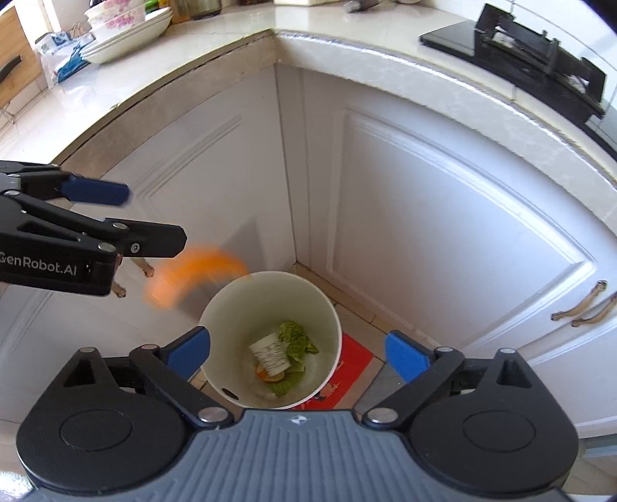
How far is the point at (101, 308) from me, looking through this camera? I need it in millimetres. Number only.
370
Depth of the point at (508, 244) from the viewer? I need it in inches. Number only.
13.5
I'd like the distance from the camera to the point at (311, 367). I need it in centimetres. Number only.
62.6
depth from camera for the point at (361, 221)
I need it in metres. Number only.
0.575
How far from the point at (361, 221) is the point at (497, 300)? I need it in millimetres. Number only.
315
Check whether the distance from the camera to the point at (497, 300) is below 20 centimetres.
Nope.
